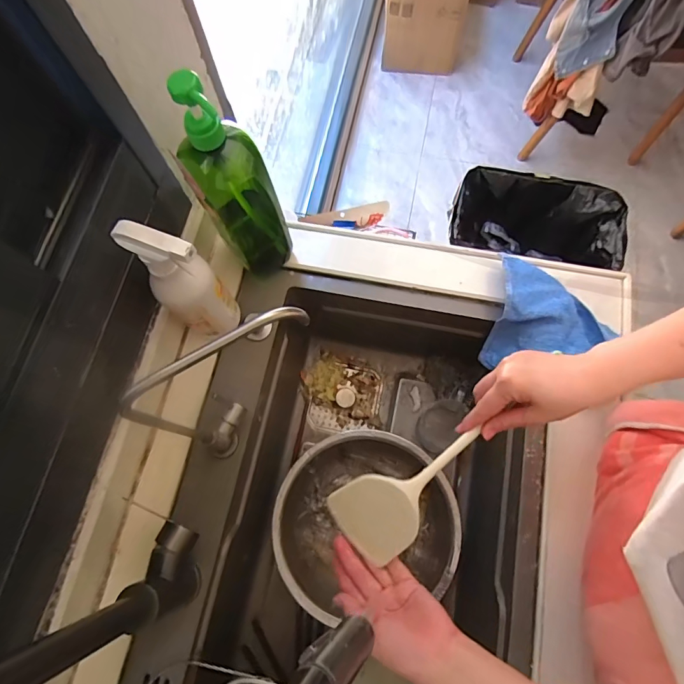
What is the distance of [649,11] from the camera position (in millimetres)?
1023

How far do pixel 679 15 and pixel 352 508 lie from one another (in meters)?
1.305

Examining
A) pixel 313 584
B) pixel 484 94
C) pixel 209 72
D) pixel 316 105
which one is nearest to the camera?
pixel 209 72

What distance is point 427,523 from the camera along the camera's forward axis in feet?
2.219

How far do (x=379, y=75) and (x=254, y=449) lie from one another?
5.556 feet

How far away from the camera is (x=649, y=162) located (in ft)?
4.996

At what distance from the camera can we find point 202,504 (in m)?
0.545

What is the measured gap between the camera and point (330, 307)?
665 millimetres

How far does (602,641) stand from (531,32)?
212.0cm

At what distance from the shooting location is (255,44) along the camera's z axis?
75.52 inches

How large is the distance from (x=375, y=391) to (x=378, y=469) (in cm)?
14.2

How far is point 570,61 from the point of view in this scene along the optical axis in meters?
1.147

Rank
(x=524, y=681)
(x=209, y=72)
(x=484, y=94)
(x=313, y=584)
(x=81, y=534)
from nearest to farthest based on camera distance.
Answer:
(x=524, y=681)
(x=81, y=534)
(x=209, y=72)
(x=313, y=584)
(x=484, y=94)

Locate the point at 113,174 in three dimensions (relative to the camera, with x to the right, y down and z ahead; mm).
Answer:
(-236, -173, 438)

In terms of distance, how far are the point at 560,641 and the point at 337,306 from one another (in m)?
0.485

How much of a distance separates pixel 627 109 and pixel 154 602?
2.090 meters

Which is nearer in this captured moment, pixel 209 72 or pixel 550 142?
pixel 209 72

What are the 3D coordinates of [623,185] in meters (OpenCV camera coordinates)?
(0.997, -0.557, 1.504)

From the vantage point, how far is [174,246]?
0.384m

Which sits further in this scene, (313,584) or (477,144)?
(477,144)

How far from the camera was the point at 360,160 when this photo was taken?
1.624m

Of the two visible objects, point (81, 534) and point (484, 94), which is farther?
point (484, 94)

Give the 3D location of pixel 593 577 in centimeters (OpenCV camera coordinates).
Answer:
(23.6, 22.1, 39.8)
